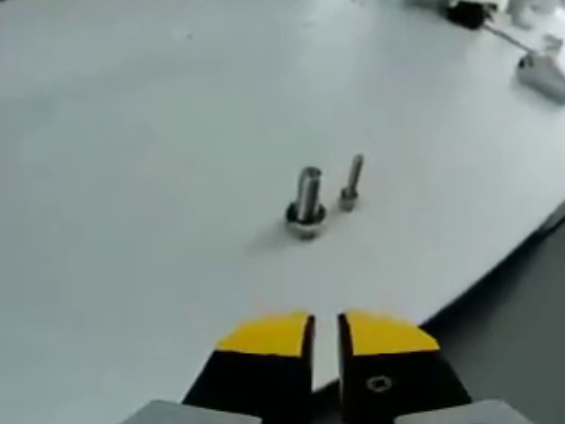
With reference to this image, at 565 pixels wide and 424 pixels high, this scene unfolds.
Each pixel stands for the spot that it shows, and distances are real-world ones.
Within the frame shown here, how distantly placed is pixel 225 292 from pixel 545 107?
644 millimetres

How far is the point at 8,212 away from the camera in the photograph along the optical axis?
12.96 inches

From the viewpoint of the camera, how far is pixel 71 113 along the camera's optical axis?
0.447m

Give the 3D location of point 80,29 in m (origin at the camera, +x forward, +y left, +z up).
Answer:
(0.632, 0.421, 0.343)

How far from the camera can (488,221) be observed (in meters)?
0.375

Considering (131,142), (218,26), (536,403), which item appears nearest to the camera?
(536,403)

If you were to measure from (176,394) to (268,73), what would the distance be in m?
0.460

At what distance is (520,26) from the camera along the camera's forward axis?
923 mm

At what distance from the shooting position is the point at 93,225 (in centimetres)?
33.7

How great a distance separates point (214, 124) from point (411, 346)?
1.351ft

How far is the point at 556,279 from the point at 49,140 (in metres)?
0.606

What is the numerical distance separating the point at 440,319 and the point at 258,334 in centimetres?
25.9

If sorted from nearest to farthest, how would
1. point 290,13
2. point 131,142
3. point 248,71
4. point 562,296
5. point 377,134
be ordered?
1. point 562,296
2. point 131,142
3. point 377,134
4. point 248,71
5. point 290,13

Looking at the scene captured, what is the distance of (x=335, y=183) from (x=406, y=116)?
18.3cm

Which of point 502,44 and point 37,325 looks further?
point 502,44

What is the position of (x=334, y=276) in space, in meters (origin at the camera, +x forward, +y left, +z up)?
(0.326, -0.043, -0.056)

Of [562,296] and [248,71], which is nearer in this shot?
[562,296]

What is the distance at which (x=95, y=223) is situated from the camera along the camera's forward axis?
1.108ft

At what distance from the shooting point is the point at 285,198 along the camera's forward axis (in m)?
0.383

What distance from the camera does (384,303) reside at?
1.013 ft

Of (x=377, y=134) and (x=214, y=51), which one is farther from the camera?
(x=214, y=51)

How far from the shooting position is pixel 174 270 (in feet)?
1.038

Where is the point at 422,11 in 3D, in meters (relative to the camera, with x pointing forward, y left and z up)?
(0.875, -0.376, 0.529)
